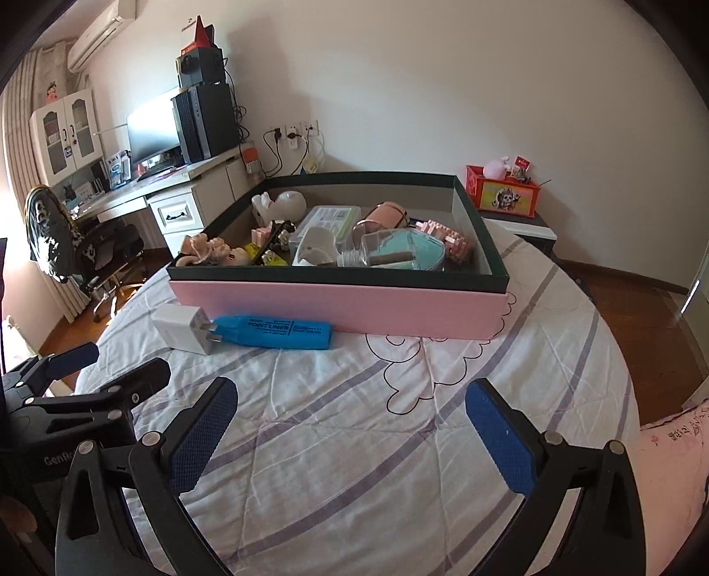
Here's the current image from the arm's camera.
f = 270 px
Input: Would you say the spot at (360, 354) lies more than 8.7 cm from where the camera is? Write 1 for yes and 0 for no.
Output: 1
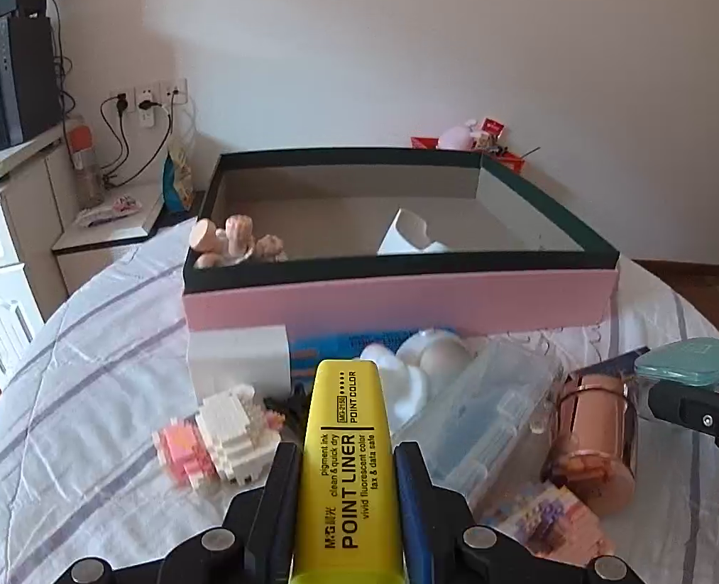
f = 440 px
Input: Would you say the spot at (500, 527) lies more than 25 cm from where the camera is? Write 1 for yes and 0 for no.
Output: 0
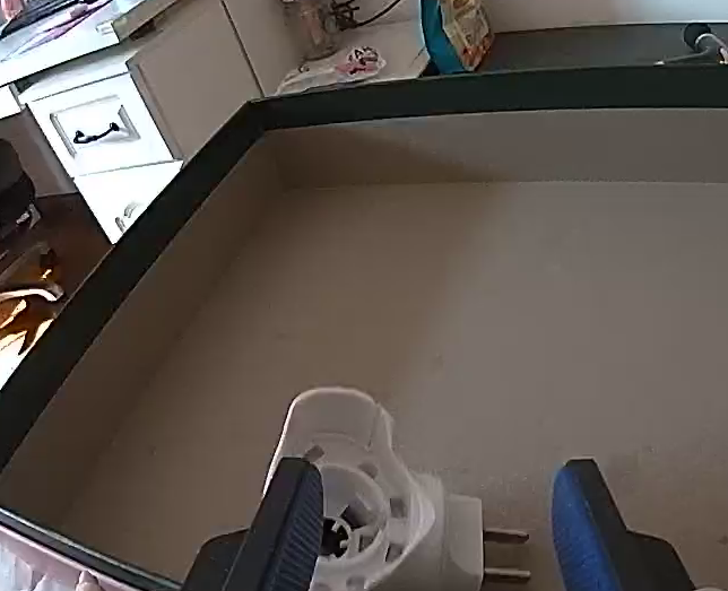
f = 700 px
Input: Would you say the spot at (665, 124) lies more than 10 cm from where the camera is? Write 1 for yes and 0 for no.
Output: 1
